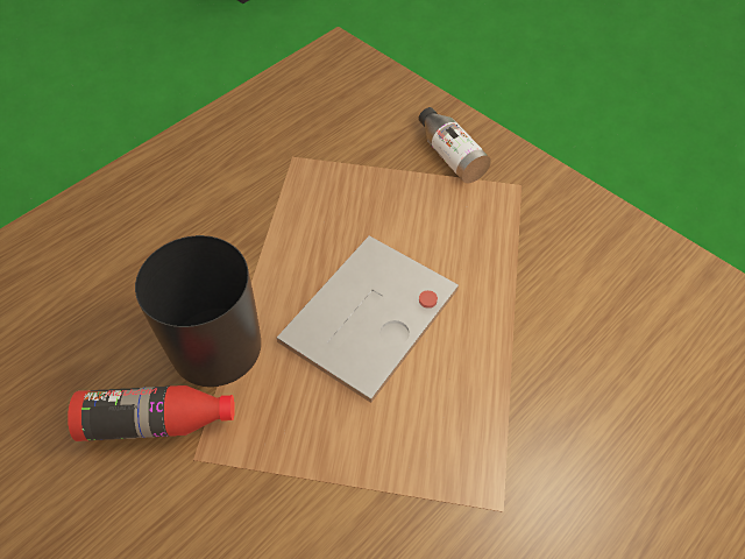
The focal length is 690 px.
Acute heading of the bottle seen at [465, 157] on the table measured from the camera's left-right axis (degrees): 60 degrees
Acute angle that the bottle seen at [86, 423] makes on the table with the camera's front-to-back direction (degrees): 86 degrees
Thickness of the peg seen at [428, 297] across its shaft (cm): 2.5 centimeters
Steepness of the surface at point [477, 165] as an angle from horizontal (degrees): 89 degrees
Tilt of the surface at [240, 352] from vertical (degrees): 2 degrees
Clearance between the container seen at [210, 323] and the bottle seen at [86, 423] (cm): 1.7 centimeters
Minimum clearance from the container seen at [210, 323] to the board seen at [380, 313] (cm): 2.0 centimeters
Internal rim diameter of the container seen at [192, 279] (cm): 12.5 centimeters
